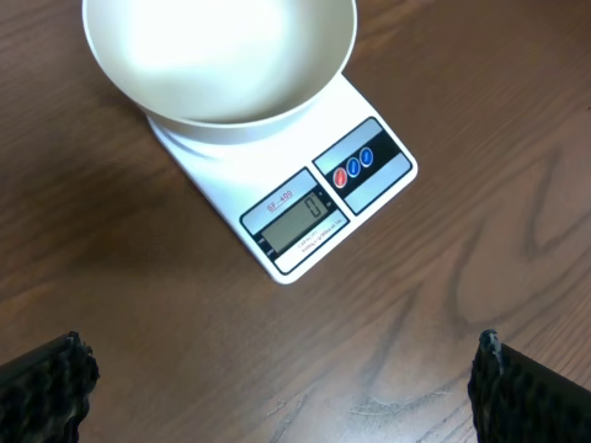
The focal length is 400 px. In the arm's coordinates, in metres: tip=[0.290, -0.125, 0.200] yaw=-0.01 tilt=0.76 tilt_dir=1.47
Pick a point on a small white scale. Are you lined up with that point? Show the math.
Small white scale: at (296, 186)
Where the gripper would land if lowered vertically: (258, 349)
Offset right in the picture ~ 0.024 m
Offset up in the picture ~ 0.120 m
Picture right, in the arm's axes = (cos(yaw), sin(yaw)) = (cos(-0.01), sin(-0.01)) = (1.000, -0.010)
Picture up, in the arm's axes = (-sin(yaw), cos(yaw)) = (0.010, 1.000)
Move = offset right * picture right + offset up * picture up = 0.024 * (1.000, -0.010) + 0.120 * (0.010, 1.000) = (0.025, 0.120) m
Target = tip + move = (0.290, -0.125) + (0.025, 0.120) = (0.315, -0.005) m
Length of the move = sqrt(0.025**2 + 0.120**2) = 0.123 m
Lined up (within 0.02 m)? 0.123 >= 0.02, so no
